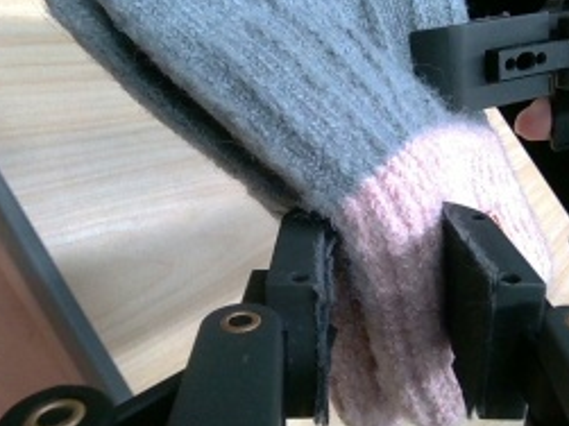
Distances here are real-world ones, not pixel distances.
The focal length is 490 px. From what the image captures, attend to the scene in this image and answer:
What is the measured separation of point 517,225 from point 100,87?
0.764 ft

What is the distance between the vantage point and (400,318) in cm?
9.0

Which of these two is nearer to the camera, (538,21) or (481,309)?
(481,309)

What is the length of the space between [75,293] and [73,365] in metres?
0.094

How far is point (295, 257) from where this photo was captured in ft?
0.269

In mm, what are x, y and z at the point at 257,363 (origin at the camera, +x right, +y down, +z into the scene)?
(-3, 18, 60)

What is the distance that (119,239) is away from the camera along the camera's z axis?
24.0cm

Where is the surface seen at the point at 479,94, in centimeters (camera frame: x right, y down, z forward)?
(5.4, -3.3, 13.0)

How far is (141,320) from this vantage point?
22.7cm

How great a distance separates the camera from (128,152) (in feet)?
0.867

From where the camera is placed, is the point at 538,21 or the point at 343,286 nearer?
the point at 343,286

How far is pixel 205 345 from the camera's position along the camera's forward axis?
0.212 ft

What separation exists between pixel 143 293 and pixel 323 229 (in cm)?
16.2

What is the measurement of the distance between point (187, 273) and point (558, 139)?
17.7 cm

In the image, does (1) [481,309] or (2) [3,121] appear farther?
(2) [3,121]

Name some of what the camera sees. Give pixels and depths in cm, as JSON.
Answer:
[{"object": "pink cuff", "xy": [404, 282], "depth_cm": 9.0}]

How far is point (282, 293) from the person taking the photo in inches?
2.92

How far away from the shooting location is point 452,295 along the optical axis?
0.291 ft
